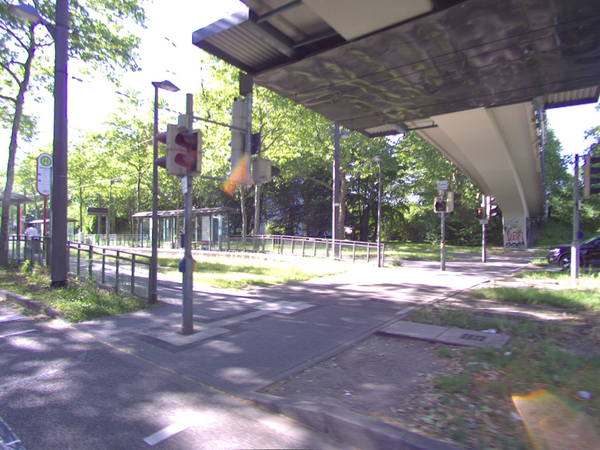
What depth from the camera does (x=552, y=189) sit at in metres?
40.9

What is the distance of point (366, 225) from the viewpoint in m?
43.0

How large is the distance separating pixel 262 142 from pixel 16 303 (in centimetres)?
596

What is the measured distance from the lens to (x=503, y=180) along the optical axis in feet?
76.6

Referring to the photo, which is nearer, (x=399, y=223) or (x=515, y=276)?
(x=515, y=276)

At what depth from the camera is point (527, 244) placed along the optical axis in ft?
108

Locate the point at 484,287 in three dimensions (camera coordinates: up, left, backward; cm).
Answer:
(-157, -472, -992)

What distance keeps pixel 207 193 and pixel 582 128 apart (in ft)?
143

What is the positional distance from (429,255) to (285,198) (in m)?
30.1

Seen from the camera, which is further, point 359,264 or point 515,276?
point 359,264

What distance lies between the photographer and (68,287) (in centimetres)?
880

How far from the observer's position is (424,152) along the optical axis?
88.9 feet

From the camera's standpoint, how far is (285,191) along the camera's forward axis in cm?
4602

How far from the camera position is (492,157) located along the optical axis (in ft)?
60.2

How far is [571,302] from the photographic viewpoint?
7345 mm

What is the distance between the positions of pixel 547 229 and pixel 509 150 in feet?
75.3

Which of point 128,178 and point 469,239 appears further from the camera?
point 128,178

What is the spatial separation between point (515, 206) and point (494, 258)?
27.6 feet

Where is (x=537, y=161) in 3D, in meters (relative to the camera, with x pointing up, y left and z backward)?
(3.31, -12.68, -20.78)

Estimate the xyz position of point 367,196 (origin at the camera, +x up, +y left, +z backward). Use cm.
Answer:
(318, -775, -4402)

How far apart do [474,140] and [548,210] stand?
30388 millimetres

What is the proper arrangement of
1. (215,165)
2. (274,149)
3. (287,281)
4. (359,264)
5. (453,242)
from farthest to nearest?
(453,242), (215,165), (274,149), (359,264), (287,281)

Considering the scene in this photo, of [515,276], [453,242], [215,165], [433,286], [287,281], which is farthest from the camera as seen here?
[453,242]
